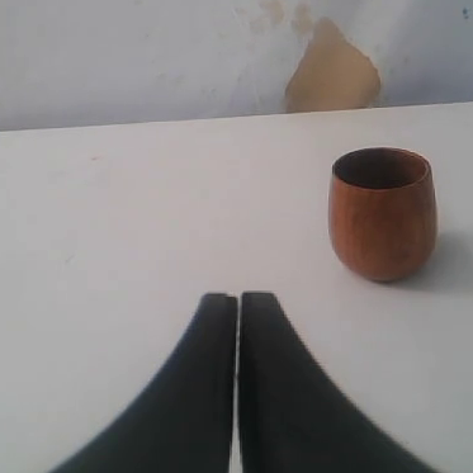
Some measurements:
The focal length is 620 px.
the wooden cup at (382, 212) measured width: 70 mm
